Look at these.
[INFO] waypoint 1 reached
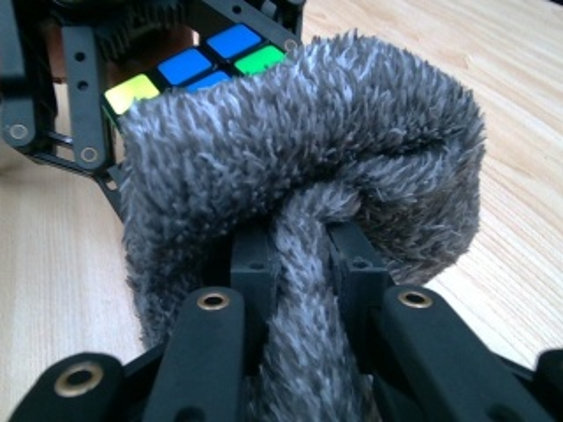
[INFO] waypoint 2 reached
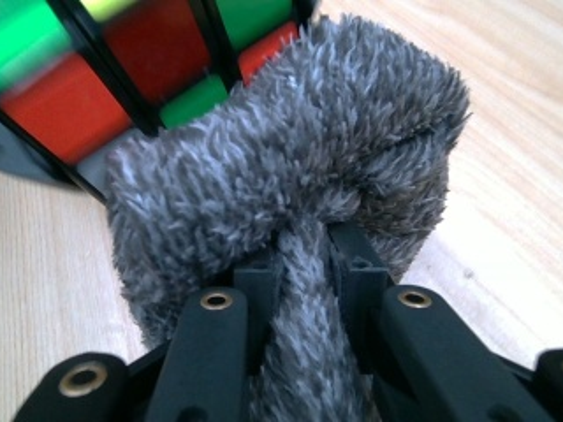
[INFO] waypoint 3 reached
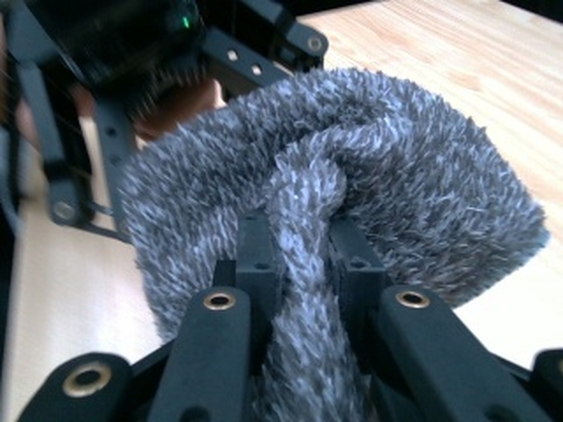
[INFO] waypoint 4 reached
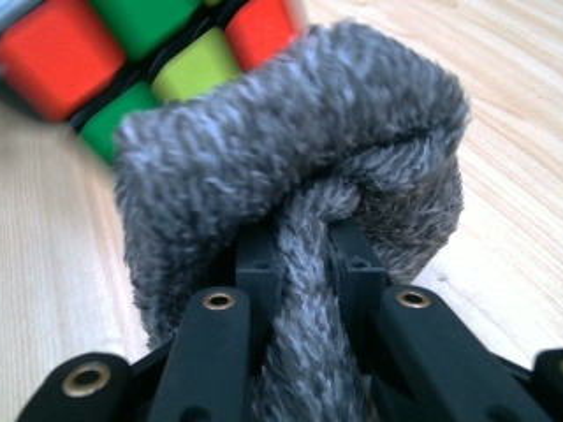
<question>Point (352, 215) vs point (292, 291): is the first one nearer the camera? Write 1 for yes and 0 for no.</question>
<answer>0</answer>
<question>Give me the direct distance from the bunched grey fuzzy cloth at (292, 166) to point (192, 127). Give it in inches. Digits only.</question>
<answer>0.8</answer>
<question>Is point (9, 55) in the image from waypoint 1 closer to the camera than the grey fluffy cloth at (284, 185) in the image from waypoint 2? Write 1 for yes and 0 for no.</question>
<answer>0</answer>
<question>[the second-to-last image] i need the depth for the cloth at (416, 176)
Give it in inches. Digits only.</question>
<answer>3.8</answer>
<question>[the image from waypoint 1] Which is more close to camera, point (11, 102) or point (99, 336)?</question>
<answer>point (11, 102)</answer>
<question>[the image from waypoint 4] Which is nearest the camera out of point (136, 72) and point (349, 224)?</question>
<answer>point (349, 224)</answer>
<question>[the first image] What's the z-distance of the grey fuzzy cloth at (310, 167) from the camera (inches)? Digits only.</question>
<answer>3.3</answer>
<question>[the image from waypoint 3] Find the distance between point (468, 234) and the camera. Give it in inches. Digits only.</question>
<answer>4.0</answer>
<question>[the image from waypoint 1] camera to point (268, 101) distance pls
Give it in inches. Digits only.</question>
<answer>3.1</answer>
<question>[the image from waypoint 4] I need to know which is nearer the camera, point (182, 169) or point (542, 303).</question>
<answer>point (182, 169)</answer>
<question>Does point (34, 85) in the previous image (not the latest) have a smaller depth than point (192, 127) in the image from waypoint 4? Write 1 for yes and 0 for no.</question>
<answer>0</answer>
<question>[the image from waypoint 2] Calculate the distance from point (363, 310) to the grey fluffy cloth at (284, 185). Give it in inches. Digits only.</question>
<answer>1.2</answer>
